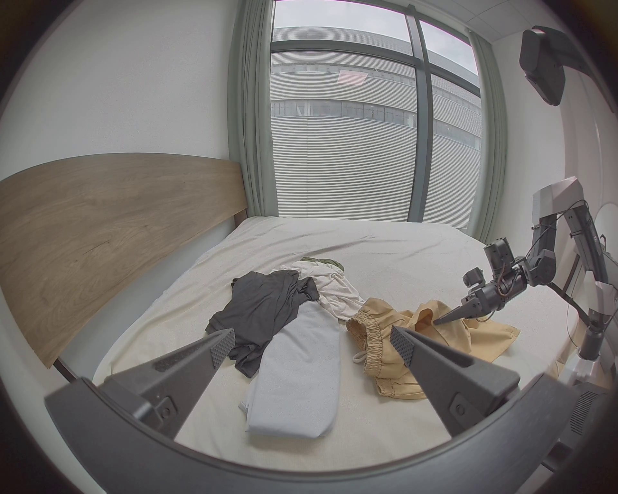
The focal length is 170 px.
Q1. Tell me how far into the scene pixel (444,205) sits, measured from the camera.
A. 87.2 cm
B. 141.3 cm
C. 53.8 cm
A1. B. 141.3 cm

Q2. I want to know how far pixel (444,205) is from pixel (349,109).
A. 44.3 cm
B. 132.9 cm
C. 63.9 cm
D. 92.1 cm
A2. B. 132.9 cm

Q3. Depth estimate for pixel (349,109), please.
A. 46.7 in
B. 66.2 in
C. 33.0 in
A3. A. 46.7 in

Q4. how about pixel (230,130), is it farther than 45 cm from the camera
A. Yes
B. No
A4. A. Yes

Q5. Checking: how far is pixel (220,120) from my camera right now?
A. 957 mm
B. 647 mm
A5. A. 957 mm

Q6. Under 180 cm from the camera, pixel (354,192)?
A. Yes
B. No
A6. A. Yes

